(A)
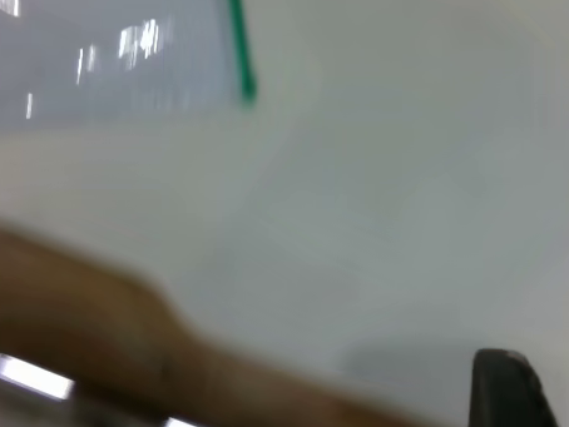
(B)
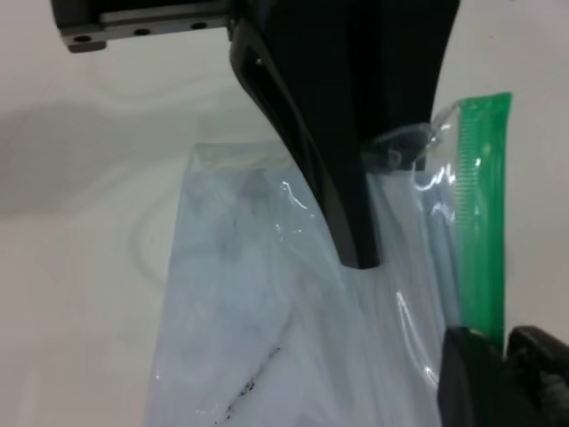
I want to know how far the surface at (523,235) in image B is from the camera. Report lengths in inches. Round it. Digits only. 13
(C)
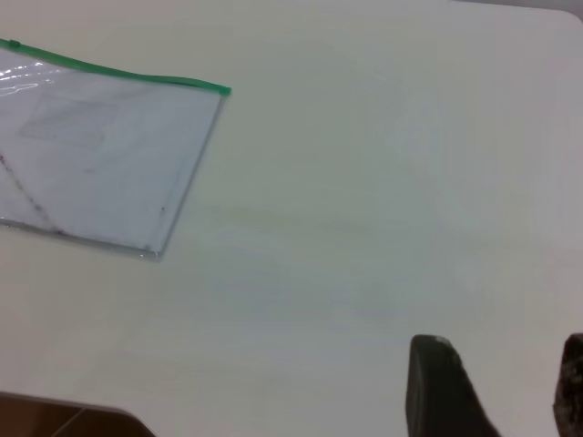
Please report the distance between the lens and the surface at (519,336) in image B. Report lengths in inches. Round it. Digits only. 5
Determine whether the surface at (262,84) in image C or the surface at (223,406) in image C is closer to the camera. surface at (223,406) in image C
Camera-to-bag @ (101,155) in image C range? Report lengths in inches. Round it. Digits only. 23
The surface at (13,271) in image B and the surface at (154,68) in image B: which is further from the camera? surface at (154,68) in image B
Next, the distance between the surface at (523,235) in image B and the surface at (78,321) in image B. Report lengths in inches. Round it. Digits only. 11
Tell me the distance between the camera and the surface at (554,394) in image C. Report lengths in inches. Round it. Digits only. 18
